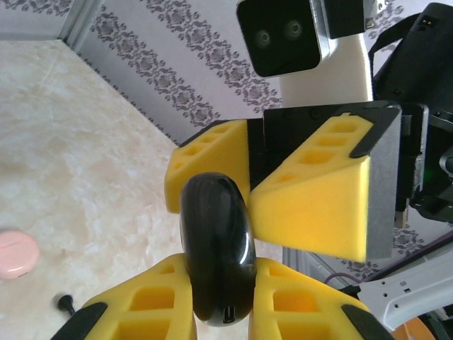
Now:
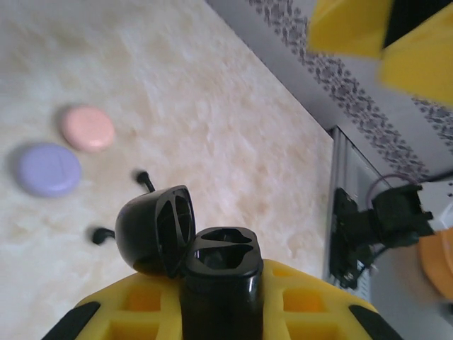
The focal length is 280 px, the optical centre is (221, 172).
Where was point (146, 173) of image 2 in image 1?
[69, 296]
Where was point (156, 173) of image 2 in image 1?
[82, 296]
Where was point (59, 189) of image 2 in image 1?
out of view
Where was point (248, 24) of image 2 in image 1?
hidden
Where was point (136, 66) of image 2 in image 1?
[77, 186]
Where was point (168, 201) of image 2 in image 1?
on the gripper
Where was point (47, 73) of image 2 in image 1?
out of view
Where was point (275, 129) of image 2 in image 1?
hidden
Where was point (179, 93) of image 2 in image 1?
[119, 209]
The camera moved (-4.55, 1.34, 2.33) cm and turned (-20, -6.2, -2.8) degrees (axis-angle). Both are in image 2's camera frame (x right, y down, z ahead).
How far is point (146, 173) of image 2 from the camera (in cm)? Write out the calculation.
Same point in image 1: (69, 296)
Lens distortion: small
With the camera's turn undone = (69, 296) rotated by (20, 6.2, 2.8) degrees = (113, 182)
Disparity in x = 113 - 146 = -33 px
Pixels from centre = 113 - 221 = -108 px
Depth = (focal length × move right - pixels from centre × move ahead) / disparity = (280 × (-4.55) - (-108) × 2.33) / (-33) = (-1274 - (-251.64)) / (-33) = -1022.36 / (-33) = 31.0 cm
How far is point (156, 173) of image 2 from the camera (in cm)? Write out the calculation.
Same point in image 1: (82, 296)
Lens distortion: small
With the camera's turn undone = (82, 296) rotated by (20, 6.2, 2.8) degrees = (124, 183)
Disparity in x = 124 - 156 = -32 px
Pixels from centre = 124 - 221 = -97 px
Depth = (focal length × move right - pixels from centre × move ahead) / disparity = (280 × (-4.55) - (-97) × 2.33) / (-32) = (-1274 - (-226.01)) / (-32) = -1047.99 / (-32) = 32.7 cm
